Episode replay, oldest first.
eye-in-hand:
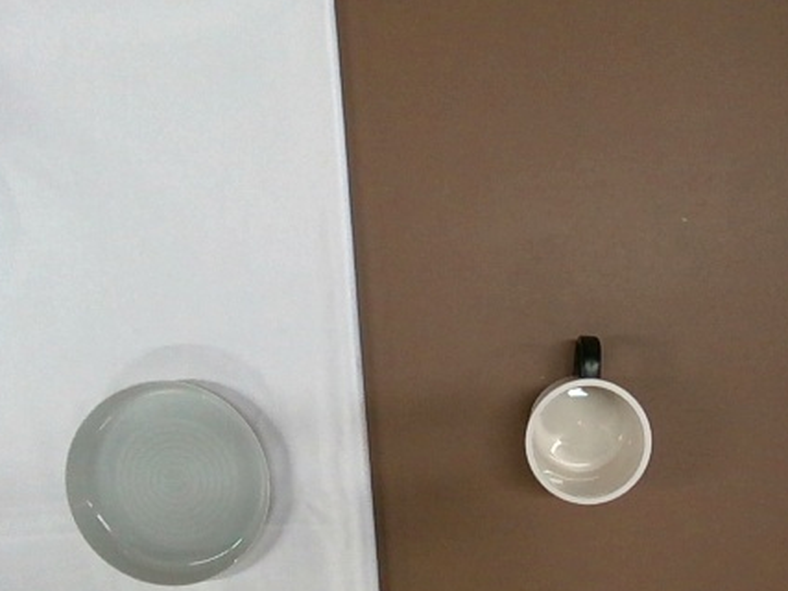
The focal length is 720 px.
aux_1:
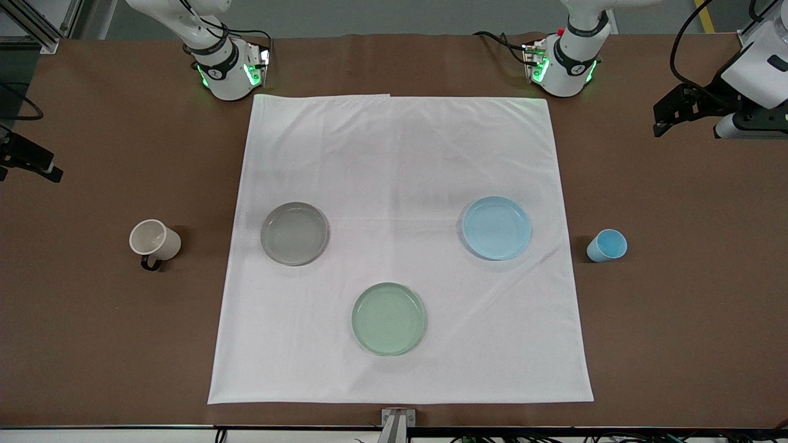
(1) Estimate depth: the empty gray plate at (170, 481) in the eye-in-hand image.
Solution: About 63.2 centimetres
